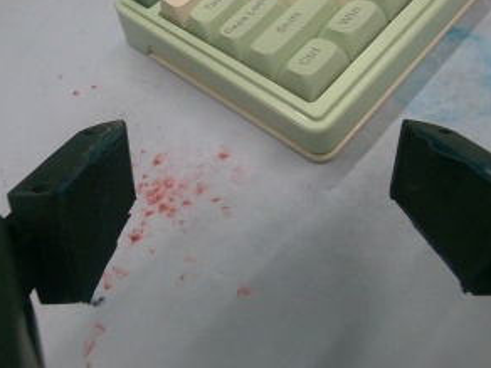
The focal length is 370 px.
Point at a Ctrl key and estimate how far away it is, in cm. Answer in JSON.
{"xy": [316, 64], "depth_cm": 13.0}
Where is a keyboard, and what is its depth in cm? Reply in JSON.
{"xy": [300, 41], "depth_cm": 14.0}
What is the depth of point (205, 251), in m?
0.139
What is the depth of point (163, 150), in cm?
17.0
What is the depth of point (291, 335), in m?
0.116
